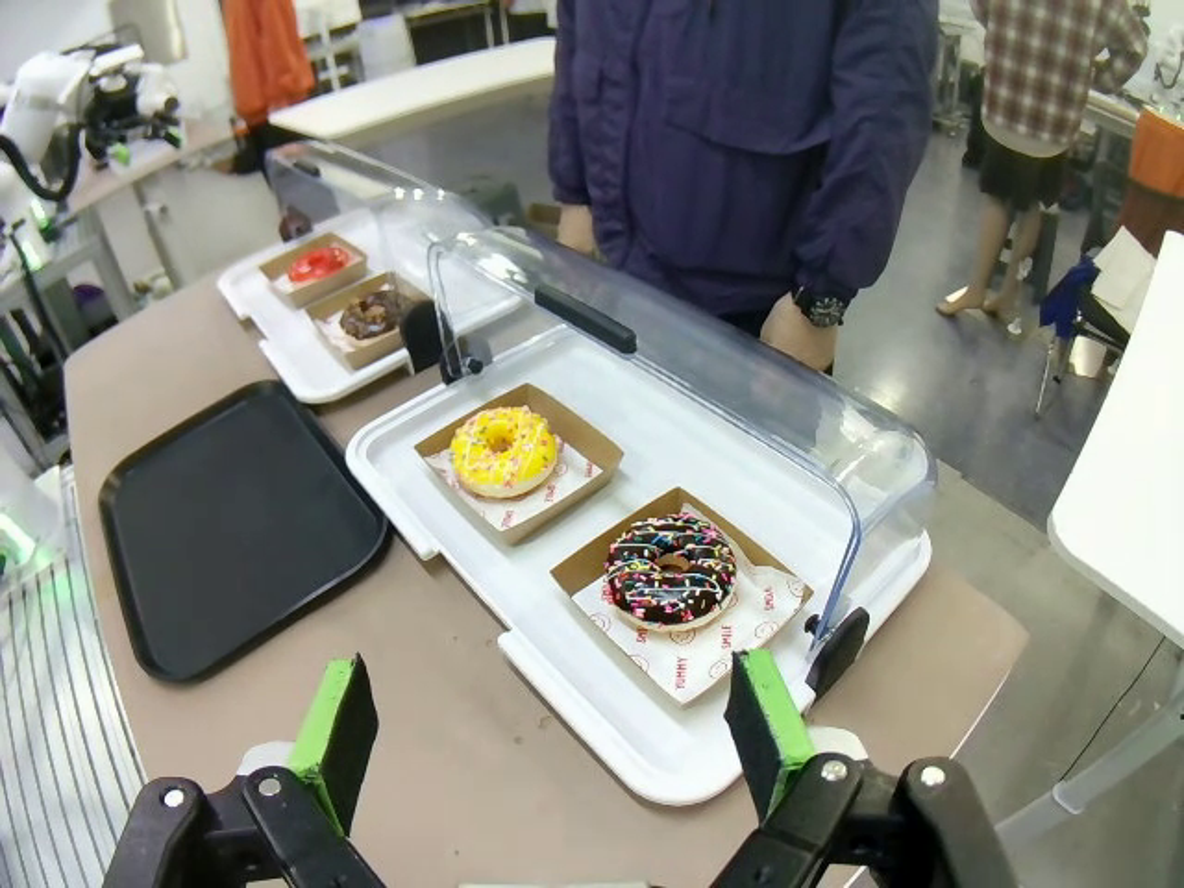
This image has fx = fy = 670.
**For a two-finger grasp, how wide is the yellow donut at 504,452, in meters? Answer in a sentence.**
Edge to edge, the yellow donut at 504,452 spans 0.089 meters.

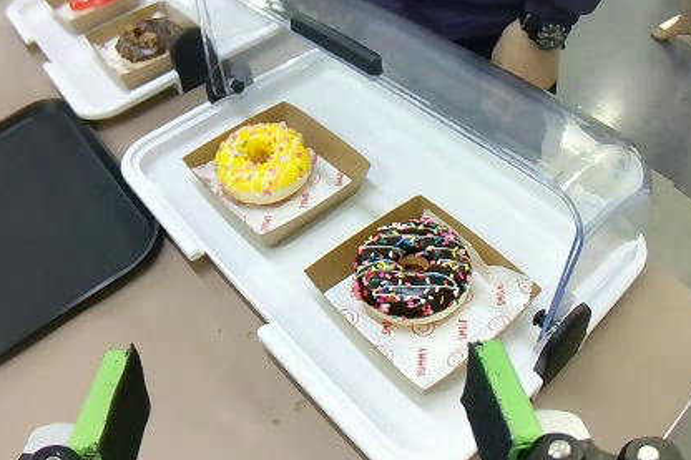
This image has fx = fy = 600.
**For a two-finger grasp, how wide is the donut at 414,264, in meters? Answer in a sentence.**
Edge to edge, the donut at 414,264 spans 0.090 meters.

